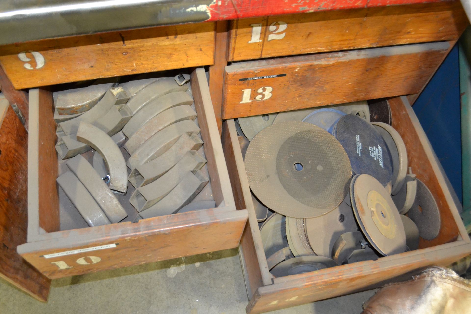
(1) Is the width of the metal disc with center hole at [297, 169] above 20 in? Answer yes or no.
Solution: No.
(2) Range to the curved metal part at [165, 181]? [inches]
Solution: Roughly 35.5 in.
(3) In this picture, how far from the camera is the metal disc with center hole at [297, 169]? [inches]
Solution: Roughly 44.5 in.
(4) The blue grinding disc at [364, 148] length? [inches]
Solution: Roughly 7.1 in.
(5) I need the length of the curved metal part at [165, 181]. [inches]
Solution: Roughly 5.9 in.
